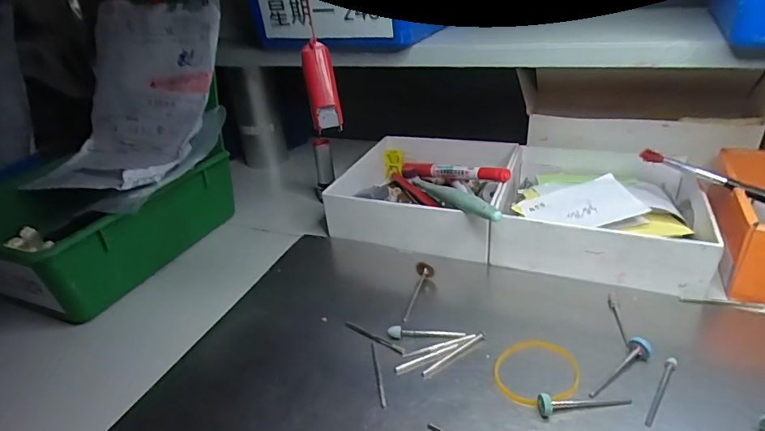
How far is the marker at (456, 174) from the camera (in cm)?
39.3
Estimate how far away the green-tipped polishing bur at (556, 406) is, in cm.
21.0
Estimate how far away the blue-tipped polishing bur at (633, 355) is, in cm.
22.4
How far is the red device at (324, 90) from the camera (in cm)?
23.9
